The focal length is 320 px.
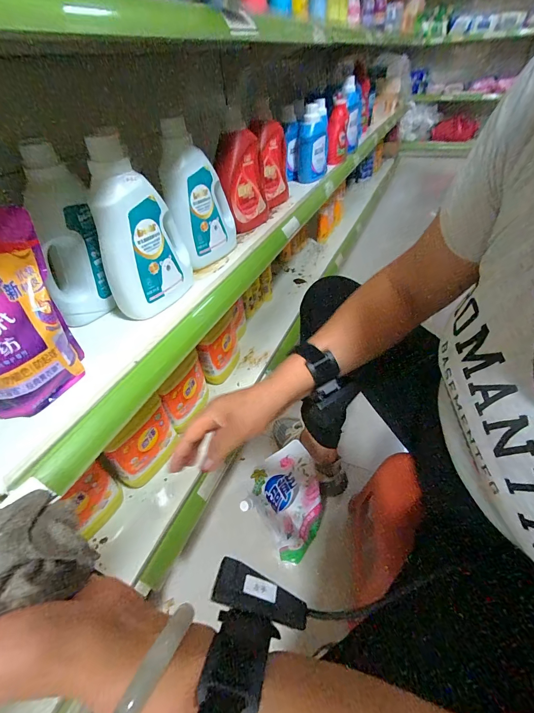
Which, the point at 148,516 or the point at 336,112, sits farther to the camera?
the point at 336,112

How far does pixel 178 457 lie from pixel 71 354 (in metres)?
0.233

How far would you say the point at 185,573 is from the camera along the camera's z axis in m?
0.701

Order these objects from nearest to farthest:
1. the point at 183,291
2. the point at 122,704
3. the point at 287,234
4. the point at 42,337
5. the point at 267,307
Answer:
the point at 122,704 < the point at 42,337 < the point at 183,291 < the point at 287,234 < the point at 267,307

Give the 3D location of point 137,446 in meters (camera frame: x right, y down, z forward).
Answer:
(-0.262, 0.183, 0.657)

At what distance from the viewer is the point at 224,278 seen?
2.263 feet

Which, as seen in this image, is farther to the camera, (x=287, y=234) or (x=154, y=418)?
(x=287, y=234)

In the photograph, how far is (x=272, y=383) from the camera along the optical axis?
0.379 metres

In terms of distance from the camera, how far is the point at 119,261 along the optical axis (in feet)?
1.786

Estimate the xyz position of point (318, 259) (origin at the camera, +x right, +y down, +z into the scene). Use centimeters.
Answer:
(22.3, -42.0, 140.5)

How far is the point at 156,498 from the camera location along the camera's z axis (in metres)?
0.713

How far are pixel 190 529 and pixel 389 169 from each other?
2.649m

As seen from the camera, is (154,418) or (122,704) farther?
(154,418)

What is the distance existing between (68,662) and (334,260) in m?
1.413

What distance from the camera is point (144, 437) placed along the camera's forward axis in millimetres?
663

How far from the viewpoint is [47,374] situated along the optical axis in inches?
17.13

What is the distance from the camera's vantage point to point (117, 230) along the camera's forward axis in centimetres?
51.0

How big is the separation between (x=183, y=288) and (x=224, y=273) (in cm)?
10.4

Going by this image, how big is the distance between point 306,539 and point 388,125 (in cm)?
228.2

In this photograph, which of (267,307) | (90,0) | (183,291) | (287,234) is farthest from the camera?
(267,307)

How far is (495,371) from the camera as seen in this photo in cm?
25.3

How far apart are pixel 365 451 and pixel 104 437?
63.2 cm

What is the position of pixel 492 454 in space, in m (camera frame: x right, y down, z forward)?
(0.169, 0.074, 0.243)
